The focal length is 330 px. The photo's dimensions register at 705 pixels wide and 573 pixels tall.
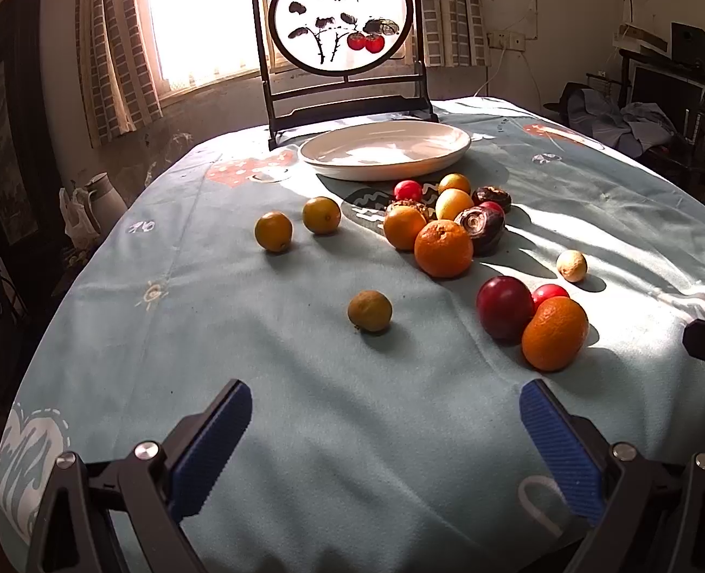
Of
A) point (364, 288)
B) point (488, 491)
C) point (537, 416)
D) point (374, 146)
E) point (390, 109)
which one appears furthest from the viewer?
point (390, 109)

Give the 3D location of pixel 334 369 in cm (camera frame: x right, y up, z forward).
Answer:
(-1.1, -5.1, 19.9)

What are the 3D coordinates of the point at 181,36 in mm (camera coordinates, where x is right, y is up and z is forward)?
(-731, 1006, 937)

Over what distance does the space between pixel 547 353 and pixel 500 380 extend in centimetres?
3.1

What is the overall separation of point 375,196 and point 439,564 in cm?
35.7

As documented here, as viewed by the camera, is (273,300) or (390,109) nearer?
(273,300)

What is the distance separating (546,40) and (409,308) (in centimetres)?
164.9

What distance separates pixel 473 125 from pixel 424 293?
53.1 centimetres

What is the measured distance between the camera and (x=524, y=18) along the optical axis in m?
0.99

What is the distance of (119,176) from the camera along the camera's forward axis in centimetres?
117.4

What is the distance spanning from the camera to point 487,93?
1181mm

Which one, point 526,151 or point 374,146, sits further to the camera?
point 374,146

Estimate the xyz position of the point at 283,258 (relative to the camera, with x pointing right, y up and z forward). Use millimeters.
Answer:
(-65, 26, 309)

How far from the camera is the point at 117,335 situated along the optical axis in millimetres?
248

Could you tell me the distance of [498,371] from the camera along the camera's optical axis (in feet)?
0.59

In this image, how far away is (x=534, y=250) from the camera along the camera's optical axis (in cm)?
26.6

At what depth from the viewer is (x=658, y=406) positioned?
119 mm

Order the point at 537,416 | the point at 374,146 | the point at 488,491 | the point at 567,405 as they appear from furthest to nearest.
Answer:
the point at 374,146 > the point at 567,405 > the point at 488,491 > the point at 537,416

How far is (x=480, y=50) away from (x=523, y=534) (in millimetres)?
1393

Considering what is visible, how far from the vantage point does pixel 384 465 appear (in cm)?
13.9

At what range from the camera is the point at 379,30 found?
550 mm

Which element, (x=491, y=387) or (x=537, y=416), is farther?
(x=491, y=387)

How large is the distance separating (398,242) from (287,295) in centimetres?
10.3
